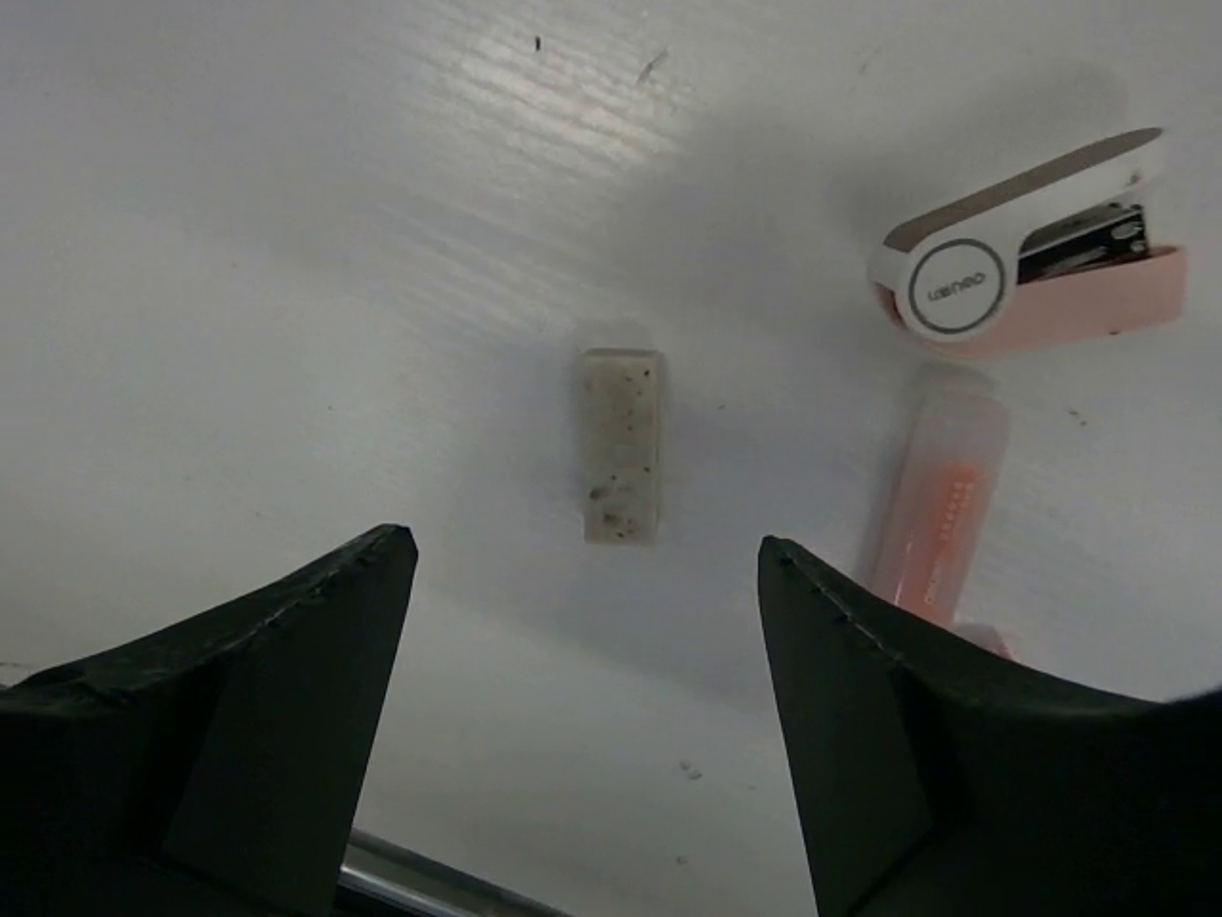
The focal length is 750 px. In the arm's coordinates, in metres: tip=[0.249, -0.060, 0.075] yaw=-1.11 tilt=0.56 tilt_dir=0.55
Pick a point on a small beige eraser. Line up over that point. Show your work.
Small beige eraser: at (621, 405)
Spot straight below the gripper: (602, 458)
Gap right in the image ≈ 0.005 m
Gap up in the image ≈ 0.015 m
Image right, in the arm's axes = (cos(yaw), sin(yaw)) = (cos(-1.11), sin(-1.11)) = (0.445, -0.896)
Image up, in the arm's axes = (-sin(yaw), cos(yaw)) = (0.896, 0.445)
Move = gap right × image right + gap up × image up = 0.005 × (0.445, -0.896) + 0.015 × (0.896, 0.445) = (0.016, 0.002) m
New position = tip + move = (0.249, -0.060) + (0.016, 0.002) = (0.265, -0.058) m
Distance to move = √(0.016² + 0.002²) = 0.016 m
Lined up already (within 0.02 m)? 0.016 < 0.02, so yes
